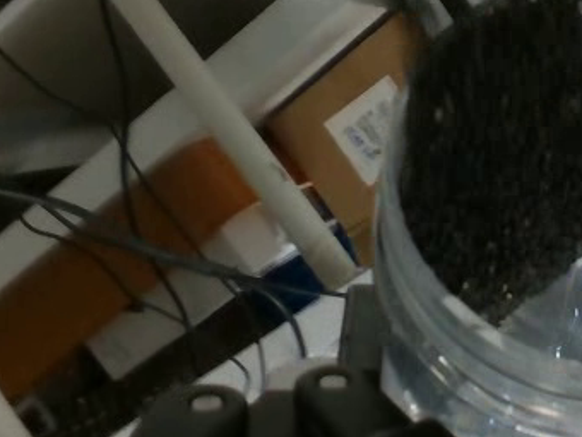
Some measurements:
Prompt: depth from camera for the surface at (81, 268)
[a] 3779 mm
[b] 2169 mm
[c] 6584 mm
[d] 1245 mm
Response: [d]

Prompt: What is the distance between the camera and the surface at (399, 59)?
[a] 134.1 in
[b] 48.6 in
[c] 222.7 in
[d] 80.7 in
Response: [b]

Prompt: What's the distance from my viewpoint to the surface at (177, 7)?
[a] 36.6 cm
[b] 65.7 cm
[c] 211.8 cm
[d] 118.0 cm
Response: [d]

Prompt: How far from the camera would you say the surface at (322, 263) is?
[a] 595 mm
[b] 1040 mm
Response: [b]

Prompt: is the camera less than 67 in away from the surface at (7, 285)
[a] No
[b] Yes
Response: [b]

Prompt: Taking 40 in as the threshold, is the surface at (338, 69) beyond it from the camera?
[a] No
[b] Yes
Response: [b]

